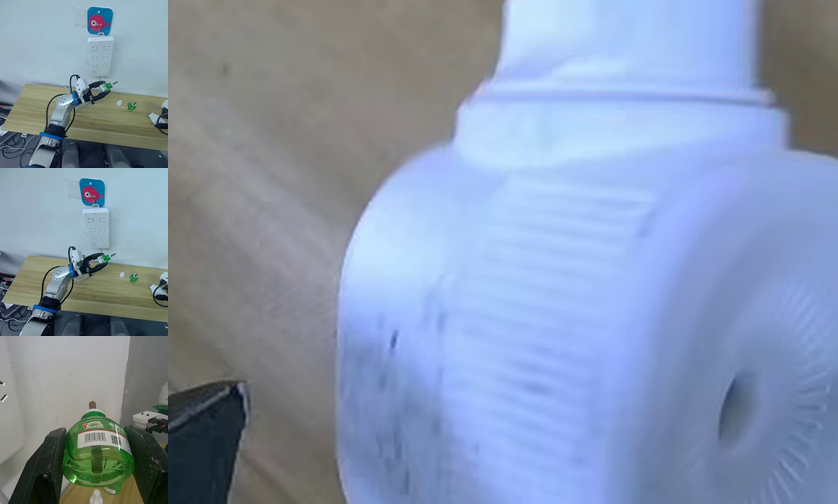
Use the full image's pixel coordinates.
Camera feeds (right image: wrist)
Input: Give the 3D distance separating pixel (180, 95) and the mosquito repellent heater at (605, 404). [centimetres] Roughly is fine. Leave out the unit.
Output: 9
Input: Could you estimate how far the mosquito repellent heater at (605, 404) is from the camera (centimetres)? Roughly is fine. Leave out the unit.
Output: 8
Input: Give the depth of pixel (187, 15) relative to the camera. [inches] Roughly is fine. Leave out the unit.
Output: 5
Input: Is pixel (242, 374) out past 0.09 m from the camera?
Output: Yes
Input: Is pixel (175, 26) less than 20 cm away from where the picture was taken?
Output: Yes
